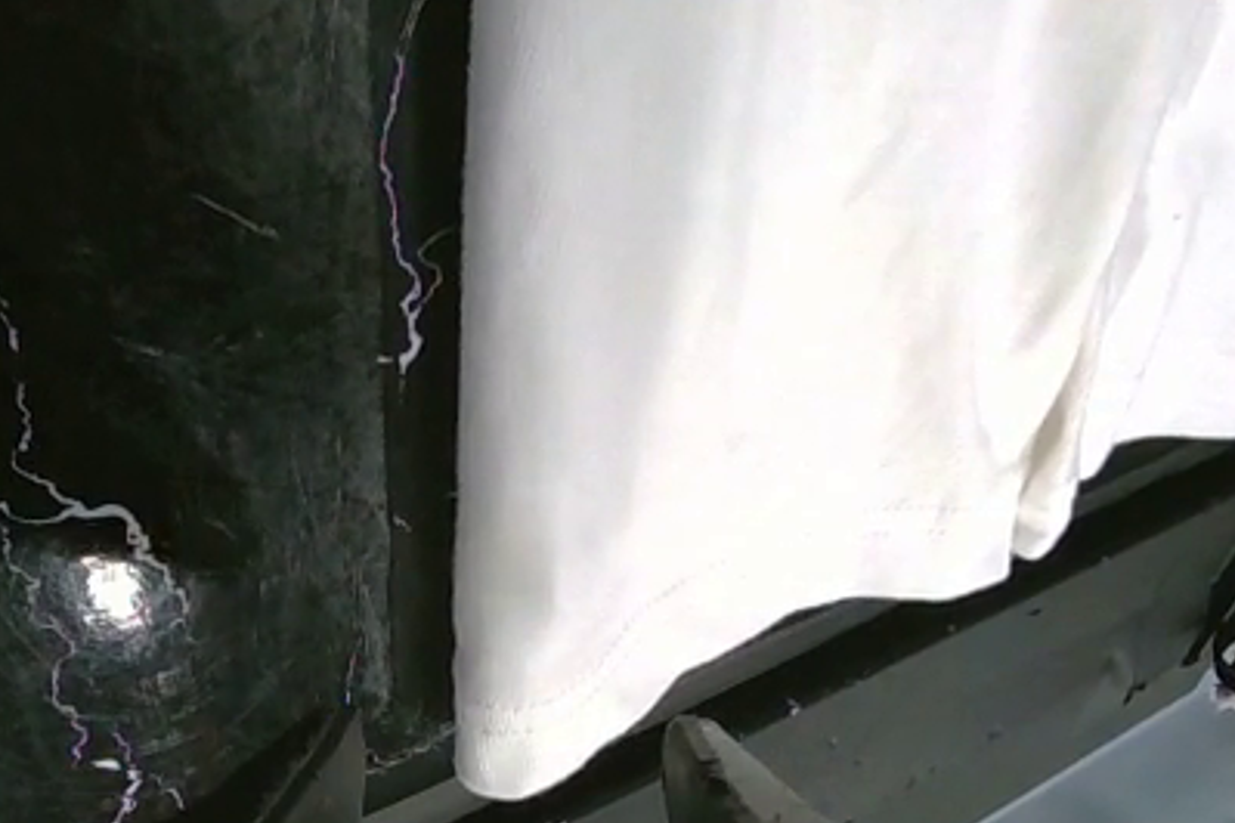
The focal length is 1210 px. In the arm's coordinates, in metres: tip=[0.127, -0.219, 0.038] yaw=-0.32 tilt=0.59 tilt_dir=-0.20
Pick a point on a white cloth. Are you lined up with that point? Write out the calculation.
White cloth: pixel (927, 168)
Spot straight below the gripper: (387, 585)
Offset right in the image: about 0.079 m
Offset up in the image: about 0.045 m
Image right, in the arm's axes = (cos(yaw), sin(yaw)) = (cos(-0.32), sin(-0.32)) = (0.949, -0.315)
Image up, in the arm's axes = (-sin(yaw), cos(yaw)) = (0.315, 0.949)
Move = offset right * image right + offset up * image up = 0.079 * (0.949, -0.315) + 0.045 * (0.315, 0.949) = (0.089, 0.018) m
Target = tip + move = (0.127, -0.219) + (0.089, 0.018) = (0.216, -0.201) m
Distance to move = sqrt(0.089^2 + 0.018^2) = 0.091 m
Lined up (within 0.02 m)? 0.091 >= 0.02, so no
